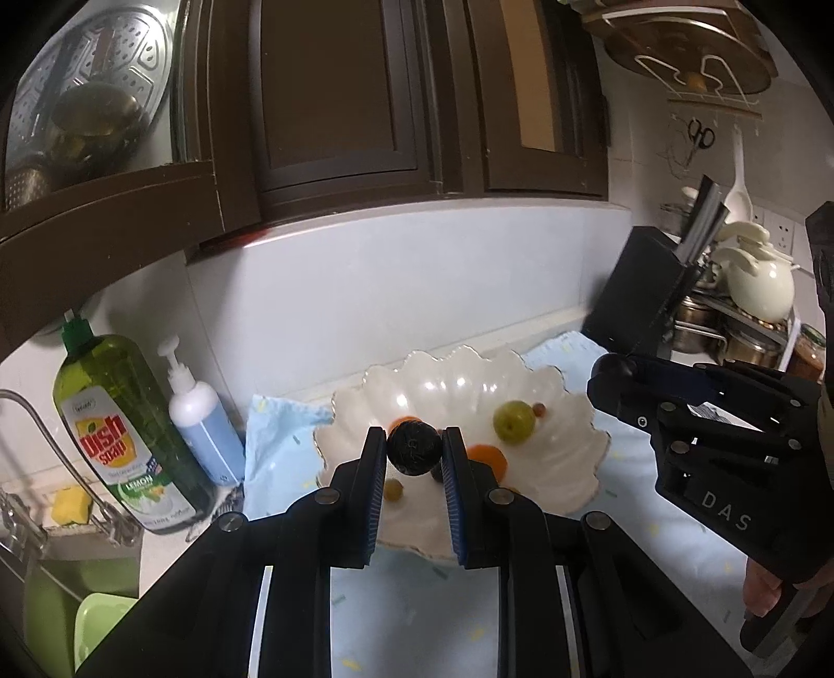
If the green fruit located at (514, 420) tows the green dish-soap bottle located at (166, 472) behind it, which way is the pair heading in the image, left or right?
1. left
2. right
2.
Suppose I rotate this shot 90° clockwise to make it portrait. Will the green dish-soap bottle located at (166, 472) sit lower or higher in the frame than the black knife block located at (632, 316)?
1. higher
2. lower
1.
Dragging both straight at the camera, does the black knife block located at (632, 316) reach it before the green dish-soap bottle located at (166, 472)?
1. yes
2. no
2.
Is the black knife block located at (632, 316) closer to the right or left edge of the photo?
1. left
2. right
2.
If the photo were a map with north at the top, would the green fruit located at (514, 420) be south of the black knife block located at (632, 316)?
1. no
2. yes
2.
